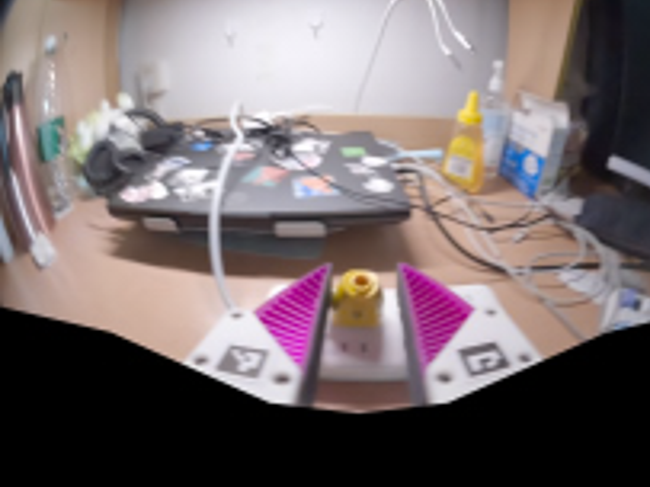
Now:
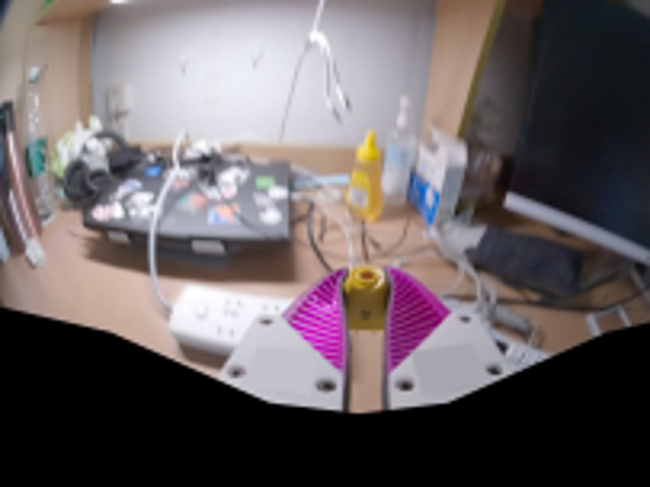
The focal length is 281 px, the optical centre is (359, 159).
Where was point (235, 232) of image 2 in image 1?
[337, 206]
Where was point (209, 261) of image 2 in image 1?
[294, 249]
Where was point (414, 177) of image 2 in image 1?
[508, 147]
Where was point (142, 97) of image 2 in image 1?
[181, 74]
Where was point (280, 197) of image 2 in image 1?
[380, 165]
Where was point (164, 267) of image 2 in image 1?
[229, 260]
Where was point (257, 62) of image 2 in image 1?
[319, 30]
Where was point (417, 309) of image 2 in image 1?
on the gripper
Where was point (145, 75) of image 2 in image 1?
[185, 49]
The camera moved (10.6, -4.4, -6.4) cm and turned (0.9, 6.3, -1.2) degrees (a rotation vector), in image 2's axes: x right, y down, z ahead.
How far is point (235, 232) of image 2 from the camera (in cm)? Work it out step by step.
Same point in image 1: (337, 206)
Lens distortion: too large to triangulate
Depth by eye ~ 31.6 cm
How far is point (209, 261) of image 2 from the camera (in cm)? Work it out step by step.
Same point in image 1: (294, 249)
Lens distortion: too large to triangulate
Depth by eye ~ 33.1 cm
